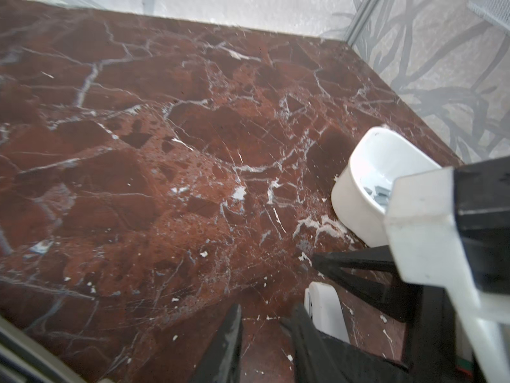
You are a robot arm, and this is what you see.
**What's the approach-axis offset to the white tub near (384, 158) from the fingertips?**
26.4 cm along the approach axis.

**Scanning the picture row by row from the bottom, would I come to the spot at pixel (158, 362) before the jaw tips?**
Yes.

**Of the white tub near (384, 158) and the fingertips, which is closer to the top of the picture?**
The white tub near (384, 158) is closer to the top edge than the fingertips.

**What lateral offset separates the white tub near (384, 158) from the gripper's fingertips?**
19.0 cm right or so.

